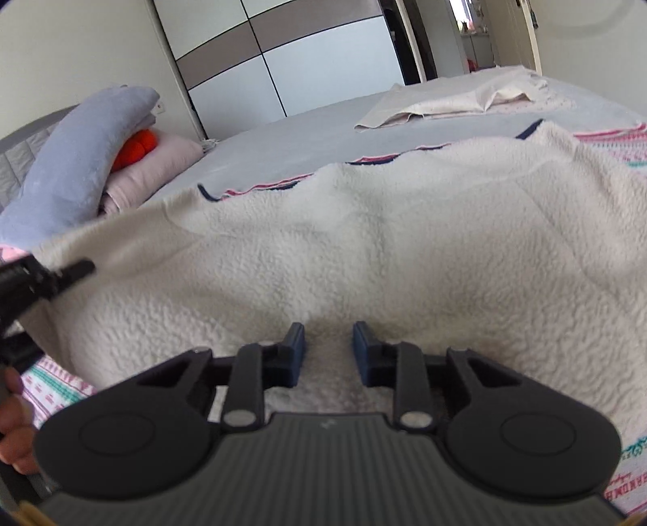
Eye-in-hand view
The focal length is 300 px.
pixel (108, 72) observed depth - 122.2 centimeters.
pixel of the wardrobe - (283, 53)
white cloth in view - True.
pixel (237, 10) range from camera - 146.6 centimeters.
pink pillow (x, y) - (162, 162)
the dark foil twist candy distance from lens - Not visible.
